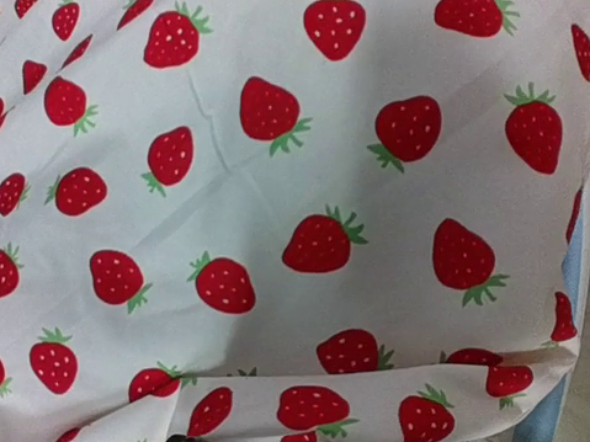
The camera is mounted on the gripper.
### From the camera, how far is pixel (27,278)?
roughly 4.4 in

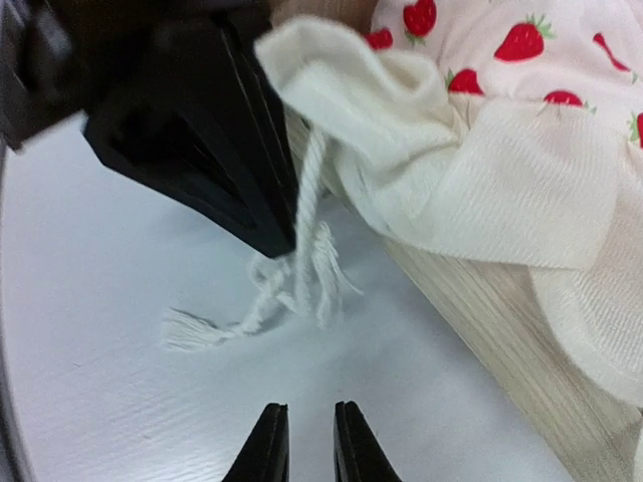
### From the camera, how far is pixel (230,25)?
roughly 3.4 in

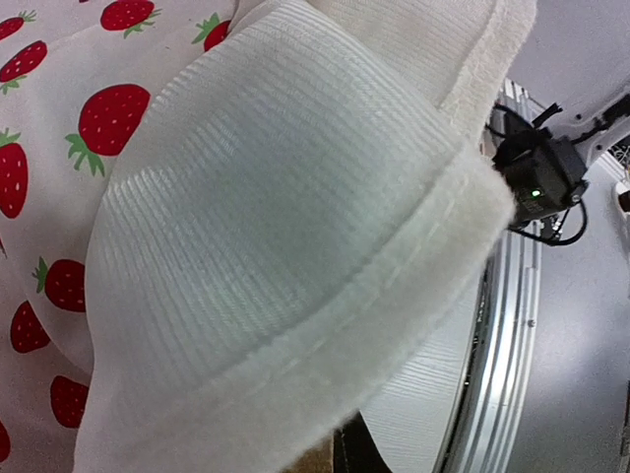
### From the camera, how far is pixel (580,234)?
roughly 19.2 in

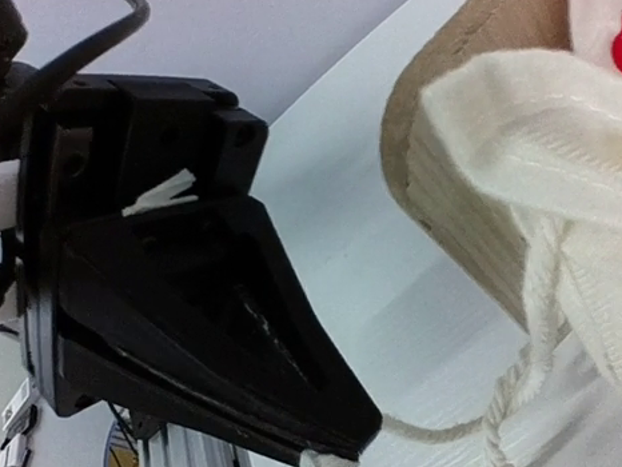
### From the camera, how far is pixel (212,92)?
roughly 5.1 in

